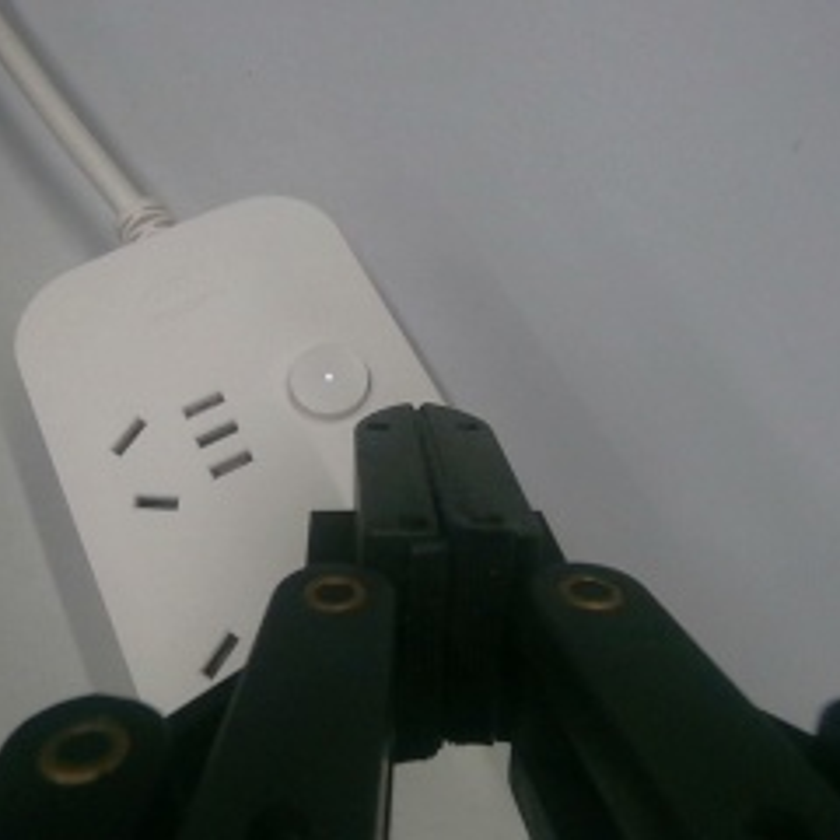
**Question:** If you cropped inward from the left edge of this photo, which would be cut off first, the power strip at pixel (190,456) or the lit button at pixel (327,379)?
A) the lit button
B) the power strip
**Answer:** B) the power strip

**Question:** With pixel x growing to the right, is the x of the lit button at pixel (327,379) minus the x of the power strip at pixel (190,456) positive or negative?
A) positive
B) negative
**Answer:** A) positive

